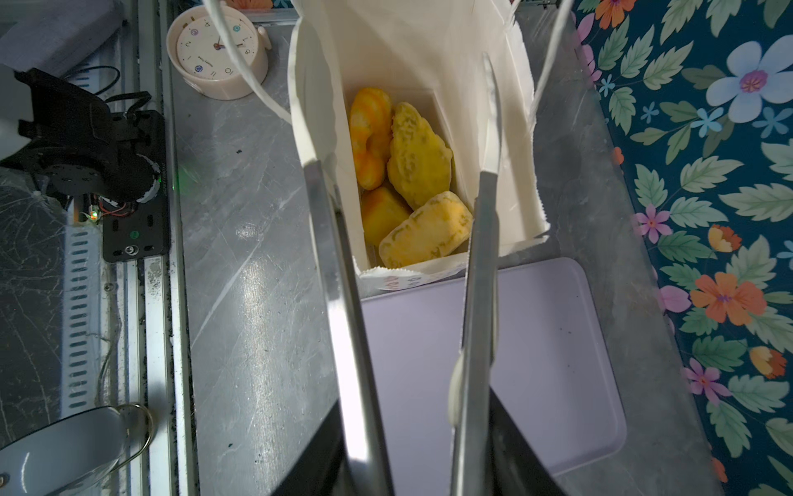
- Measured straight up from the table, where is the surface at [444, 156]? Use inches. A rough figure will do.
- Approximately 5 inches
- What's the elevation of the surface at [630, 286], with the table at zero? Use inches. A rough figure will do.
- Approximately 0 inches
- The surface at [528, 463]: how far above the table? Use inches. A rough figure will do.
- Approximately 14 inches
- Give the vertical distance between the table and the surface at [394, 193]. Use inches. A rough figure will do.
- Approximately 3 inches
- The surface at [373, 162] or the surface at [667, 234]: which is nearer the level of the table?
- The surface at [667, 234]
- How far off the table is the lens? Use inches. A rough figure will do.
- Approximately 16 inches
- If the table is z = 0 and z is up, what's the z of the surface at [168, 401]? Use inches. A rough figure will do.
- Approximately 0 inches
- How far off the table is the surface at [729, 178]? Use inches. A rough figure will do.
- Approximately 5 inches
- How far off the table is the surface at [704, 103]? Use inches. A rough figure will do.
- Approximately 5 inches
